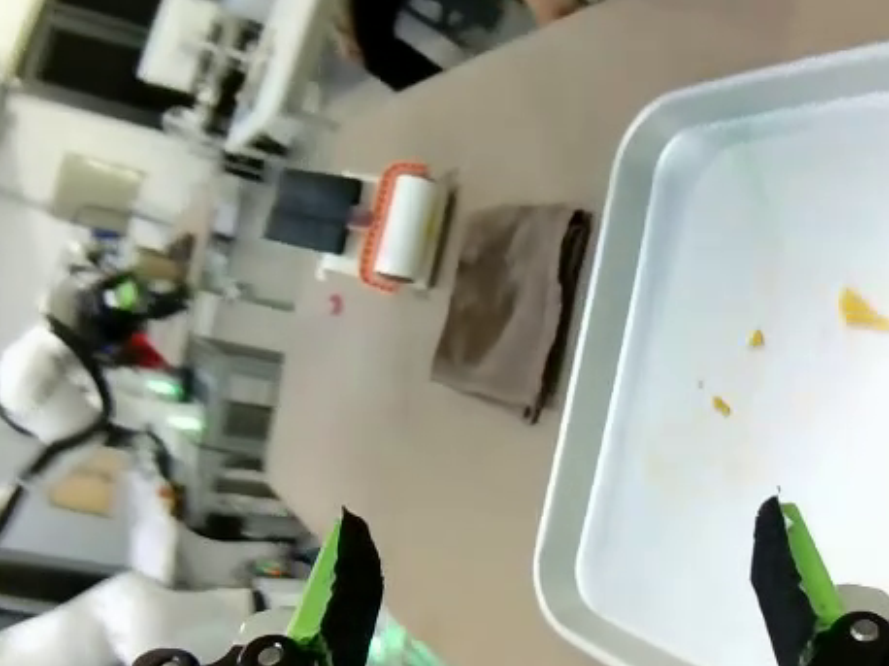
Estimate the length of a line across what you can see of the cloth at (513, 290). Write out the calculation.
Physical size ≈ 16.3 cm
Edges: (488, 398), (534, 206)
Size in pixels = √((534 - 488)² + (398 - 206)²) = 197 px
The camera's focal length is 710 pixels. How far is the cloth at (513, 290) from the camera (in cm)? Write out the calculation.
Depth = focal length · physical size / size in pixels = 710 · 16.3 / 197 = 58.7 cm
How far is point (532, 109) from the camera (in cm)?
63.8
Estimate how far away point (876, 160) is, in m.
0.34
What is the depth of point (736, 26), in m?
0.45
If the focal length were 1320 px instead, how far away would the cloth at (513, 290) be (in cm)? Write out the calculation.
Depth = focal length · physical size / size in pixels = 1320 · 16.3 / 197 = 109.2 cm
